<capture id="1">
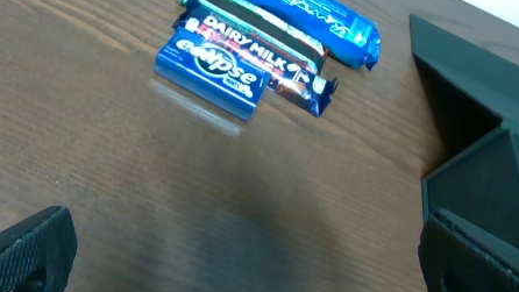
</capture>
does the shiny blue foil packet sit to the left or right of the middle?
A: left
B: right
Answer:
B
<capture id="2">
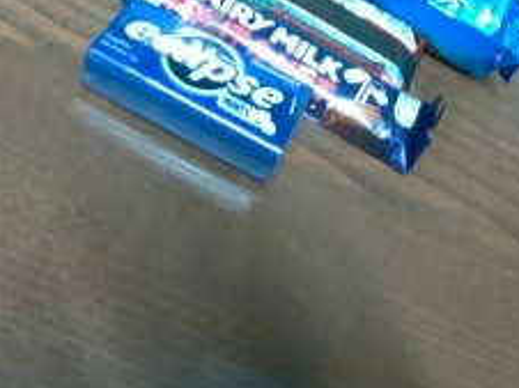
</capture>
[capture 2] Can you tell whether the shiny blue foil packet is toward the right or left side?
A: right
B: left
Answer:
A
